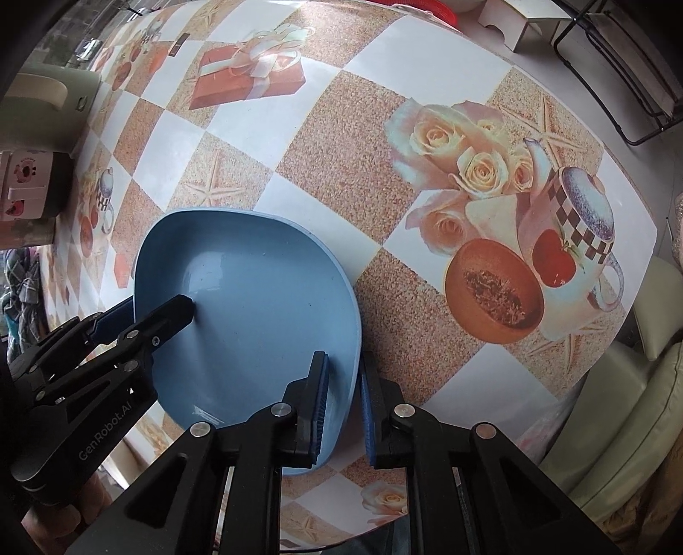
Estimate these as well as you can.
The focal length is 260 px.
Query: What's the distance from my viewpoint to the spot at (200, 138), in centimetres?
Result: That's 14 cm.
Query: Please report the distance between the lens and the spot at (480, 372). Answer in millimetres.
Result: The spot at (480, 372) sits about 128 mm away.
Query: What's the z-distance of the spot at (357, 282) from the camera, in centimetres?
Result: Roughly 13 cm.
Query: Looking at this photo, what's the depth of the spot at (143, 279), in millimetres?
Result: About 125 mm.
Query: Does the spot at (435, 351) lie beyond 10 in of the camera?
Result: no
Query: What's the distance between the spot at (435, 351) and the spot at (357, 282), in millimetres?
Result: They're about 56 mm apart.
